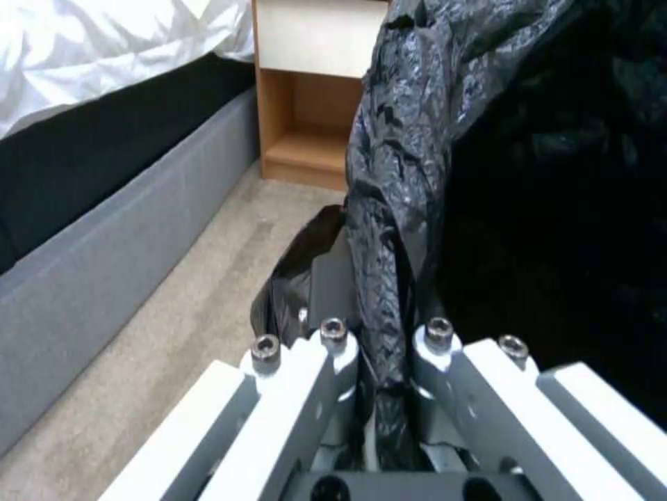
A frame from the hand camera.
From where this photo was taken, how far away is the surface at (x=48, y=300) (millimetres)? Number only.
531

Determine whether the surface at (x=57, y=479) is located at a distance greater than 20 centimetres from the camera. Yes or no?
Yes

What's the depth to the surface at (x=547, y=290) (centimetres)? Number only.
22.1

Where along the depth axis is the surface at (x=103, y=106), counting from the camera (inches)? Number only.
24.2

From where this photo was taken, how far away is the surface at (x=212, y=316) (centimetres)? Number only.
72.0

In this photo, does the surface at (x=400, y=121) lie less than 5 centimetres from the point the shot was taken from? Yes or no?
No

